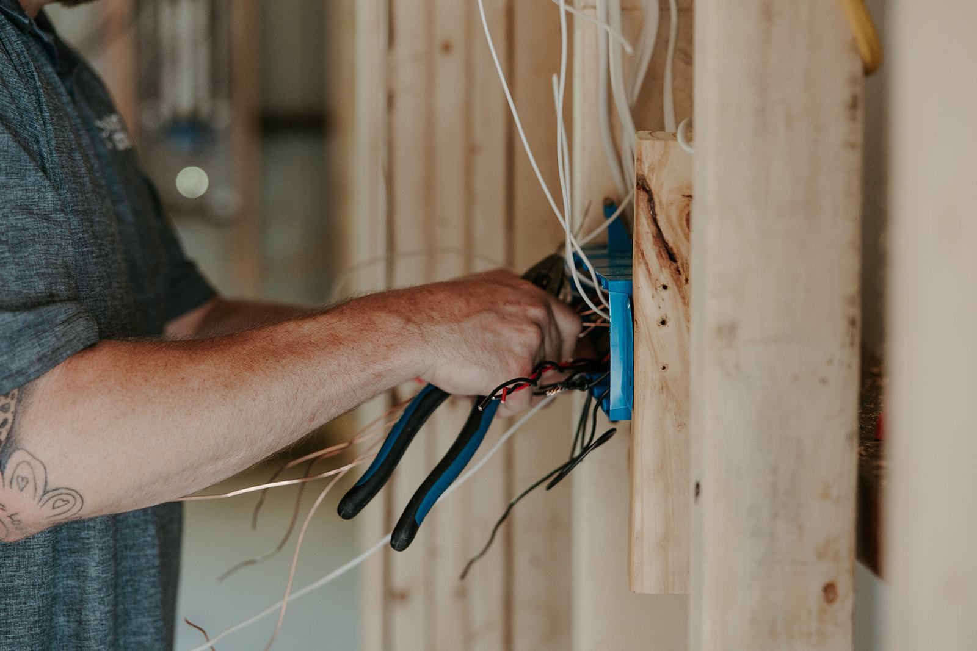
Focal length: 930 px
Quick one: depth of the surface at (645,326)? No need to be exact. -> Depth: 52 cm.
